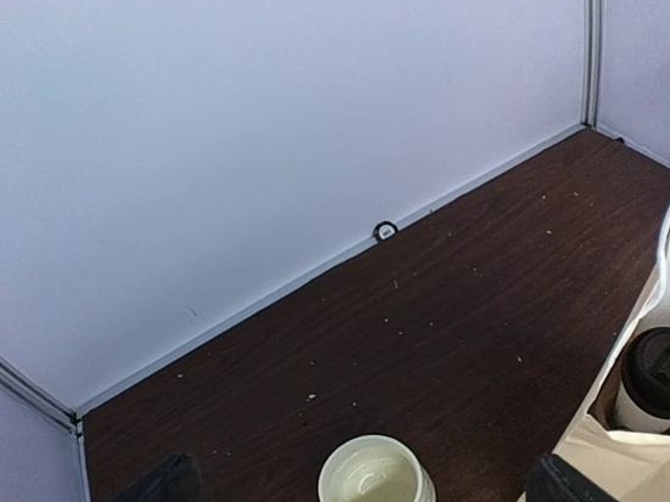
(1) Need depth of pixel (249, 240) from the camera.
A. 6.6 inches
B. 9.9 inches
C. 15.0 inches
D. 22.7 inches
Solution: D
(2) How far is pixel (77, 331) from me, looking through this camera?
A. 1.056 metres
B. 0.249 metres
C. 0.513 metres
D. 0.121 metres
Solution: C
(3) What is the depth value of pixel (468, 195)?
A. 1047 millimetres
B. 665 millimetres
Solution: B
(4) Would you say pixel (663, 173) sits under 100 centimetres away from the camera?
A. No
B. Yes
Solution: B
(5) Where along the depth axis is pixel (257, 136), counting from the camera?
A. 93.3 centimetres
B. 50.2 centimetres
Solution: B
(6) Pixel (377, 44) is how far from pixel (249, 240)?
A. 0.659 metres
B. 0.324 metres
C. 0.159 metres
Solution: B
